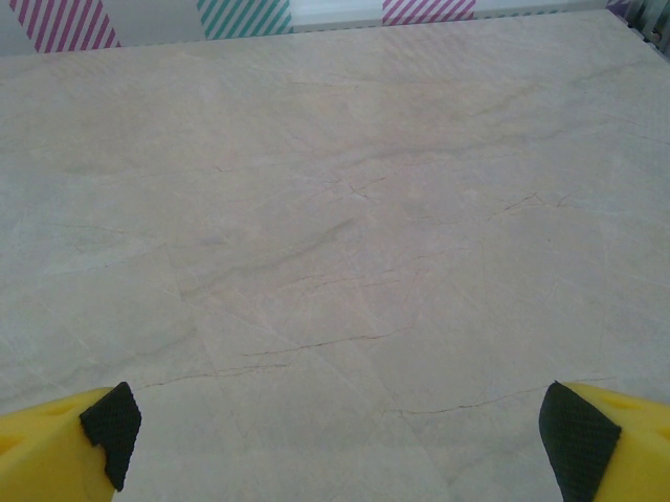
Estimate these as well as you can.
The camera sees pixel (459, 77) at a depth of 0.309 m.
The Euclidean distance from pixel (187, 232) to pixel (111, 300) measures 0.052 m.
The distance separating pixel (92, 406) and pixel (608, 254) is roughly 0.217 m.
